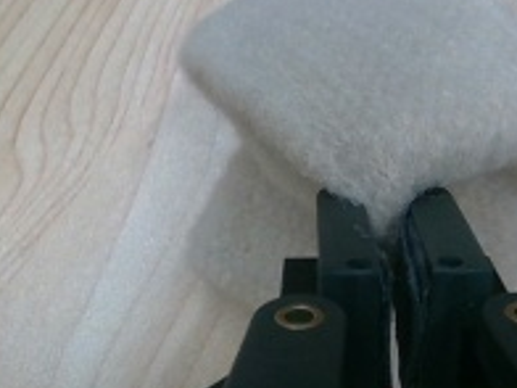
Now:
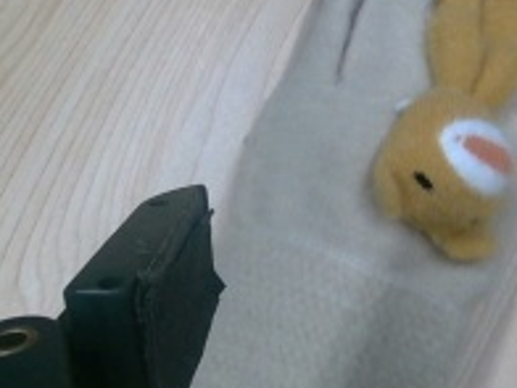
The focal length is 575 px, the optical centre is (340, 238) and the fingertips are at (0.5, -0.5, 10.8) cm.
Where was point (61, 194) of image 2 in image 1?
[80, 44]
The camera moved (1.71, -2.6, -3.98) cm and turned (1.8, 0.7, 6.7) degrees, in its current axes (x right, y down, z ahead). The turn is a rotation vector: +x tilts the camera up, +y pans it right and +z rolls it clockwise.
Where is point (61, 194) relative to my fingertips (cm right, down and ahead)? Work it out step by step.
In image 1: (80, 44)
Lens distortion: small
Without the rotation = (80, 44) rotated by (-1.8, -0.7, -6.7) degrees = (54, 95)
Shift in y = 95 − 194 = -99 px
Pixels from centre = 95 − 238 = -143 px
Depth = (focal length × move down − pixels from centre × move ahead) ÷ shift = (575 × (-2.6) − (-143) × (-3.98)) ÷ (-99) = (-1495 − 569.14) ÷ (-99) = -2064.14 ÷ (-99) = 20.8 cm
Right of the camera = (x − centre x) × depth ÷ focal length = (61 − 340) × 20.8 ÷ 575 = -10.1 cm
Down from the camera = (y − centre y) × depth ÷ focal length = (194 − 238) × 20.8 ÷ 575 = -1.6 cm
Offset = (right, down, depth) − fingertips = (-10.1, -1.6, 20.8) − (0.5, -0.5, 10.8) = (-10.6, -1.1, 10.0) cm
Between the fingers? no
